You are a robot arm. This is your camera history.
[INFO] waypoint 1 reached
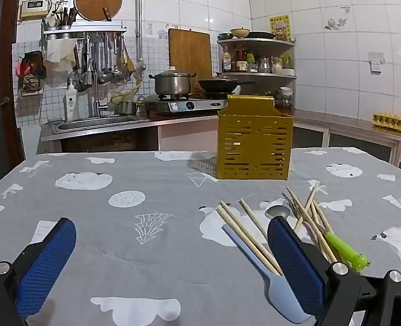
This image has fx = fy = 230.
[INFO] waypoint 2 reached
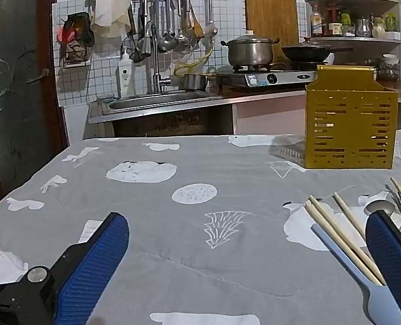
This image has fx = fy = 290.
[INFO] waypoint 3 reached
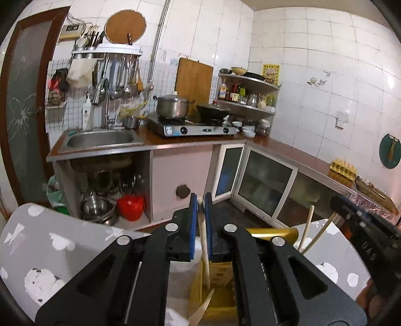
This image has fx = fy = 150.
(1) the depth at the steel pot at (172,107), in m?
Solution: 1.043 m.
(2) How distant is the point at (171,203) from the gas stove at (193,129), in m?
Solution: 0.605 m.
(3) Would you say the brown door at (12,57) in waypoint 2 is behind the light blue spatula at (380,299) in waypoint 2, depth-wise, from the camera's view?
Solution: Yes.
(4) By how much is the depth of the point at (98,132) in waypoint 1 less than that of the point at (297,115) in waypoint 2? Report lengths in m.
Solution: 0.336 m.
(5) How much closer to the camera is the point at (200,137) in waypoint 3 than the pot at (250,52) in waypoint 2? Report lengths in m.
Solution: 0.259 m.
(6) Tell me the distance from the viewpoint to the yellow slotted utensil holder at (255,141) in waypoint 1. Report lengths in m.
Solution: 0.449 m.
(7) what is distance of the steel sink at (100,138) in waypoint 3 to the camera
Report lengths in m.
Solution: 0.889 m.
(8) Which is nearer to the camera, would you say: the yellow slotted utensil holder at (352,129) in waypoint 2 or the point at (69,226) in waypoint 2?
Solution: The point at (69,226) in waypoint 2.
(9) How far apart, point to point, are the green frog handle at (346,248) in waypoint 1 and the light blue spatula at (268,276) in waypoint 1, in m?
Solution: 0.106 m.
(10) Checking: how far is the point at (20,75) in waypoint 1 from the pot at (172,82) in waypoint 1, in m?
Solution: 1.035 m.
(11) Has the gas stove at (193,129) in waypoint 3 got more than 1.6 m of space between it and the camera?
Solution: No.
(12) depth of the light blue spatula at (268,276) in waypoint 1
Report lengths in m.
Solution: 0.216 m.
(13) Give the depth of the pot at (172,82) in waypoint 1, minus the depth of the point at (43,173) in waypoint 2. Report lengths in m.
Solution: 0.947 m.
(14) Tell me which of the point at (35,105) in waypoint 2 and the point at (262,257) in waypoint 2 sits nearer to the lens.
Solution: The point at (262,257) in waypoint 2.
